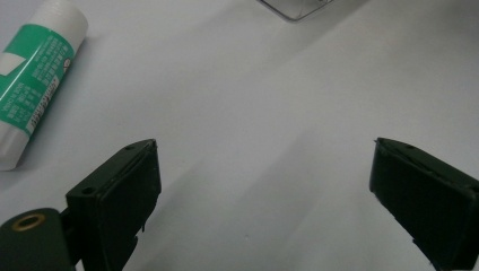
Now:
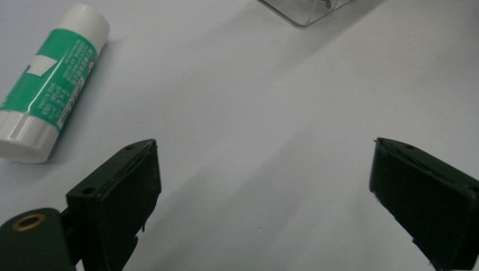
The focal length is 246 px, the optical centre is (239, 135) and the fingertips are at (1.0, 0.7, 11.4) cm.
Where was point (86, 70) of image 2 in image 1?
[60, 69]
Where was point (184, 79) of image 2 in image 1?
[169, 77]
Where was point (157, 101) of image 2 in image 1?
[139, 100]
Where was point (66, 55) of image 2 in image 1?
[37, 52]
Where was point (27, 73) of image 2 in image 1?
out of view
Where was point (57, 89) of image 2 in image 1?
[25, 90]
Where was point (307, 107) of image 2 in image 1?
[301, 105]
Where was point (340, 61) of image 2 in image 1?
[334, 56]
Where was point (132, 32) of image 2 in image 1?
[113, 28]
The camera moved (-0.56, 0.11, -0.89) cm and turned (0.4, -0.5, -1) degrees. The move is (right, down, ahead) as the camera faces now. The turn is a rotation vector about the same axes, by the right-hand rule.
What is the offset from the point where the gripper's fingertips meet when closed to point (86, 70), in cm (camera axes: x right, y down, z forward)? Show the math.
Same point in image 1: (60, 69)
Lens distortion: small
Corrected for the turn = (60, 69) rotated by (-0.4, 0.5, 1) degrees = (65, 68)
Shift in x = 65 - 86 = -21 px
Pixels from centre = 65 - 239 = -174 px
Depth = (focal length · move right - pixels from centre · move ahead) / shift = (246 · (-0.56) - (-174) · (-0.89)) / (-21) = (-137.76 - 154.86) / (-21) = -292.62 / (-21) = 13.9 cm
Right of the camera = (x - centre x) · depth / focal length = (86 - 239) · 13.9 / 246 = -8.6 cm
Down from the camera = (y - centre y) · depth / focal length = (70 - 135) · 13.9 / 246 = -3.7 cm
Offset = (right, down, depth) - fingertips = (-8.6, -3.7, 13.9) - (1.0, 0.7, 11.4) = (-9.6, -4.4, 2.5) cm
Between the fingers? no
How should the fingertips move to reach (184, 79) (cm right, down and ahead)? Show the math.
Same point in image 1: (169, 77)
Lens distortion: small
Corrected for the turn = (169, 77) rotated by (-0.4, 0.5, 1) degrees = (172, 78)
Shift in x = 172 - 184 = -12 px
Pixels from centre = 172 - 239 = -67 px
Depth = (focal length · move right - pixels from centre · move ahead) / shift = (246 · (-0.56) - (-67) · (-0.89)) / (-12) = (-137.76 - 59.63) / (-12) = -197.39 / (-12) = 16.4 cm
Right of the camera = (x - centre x) · depth / focal length = (184 - 239) · 16.4 / 246 = -3.7 cm
Down from the camera = (y - centre y) · depth / focal length = (79 - 135) · 16.4 / 246 = -3.7 cm
Offset = (right, down, depth) - fingertips = (-3.7, -3.7, 16.4) - (1.0, 0.7, 11.4) = (-4.7, -4.4, 5.0) cm
Between the fingers? no
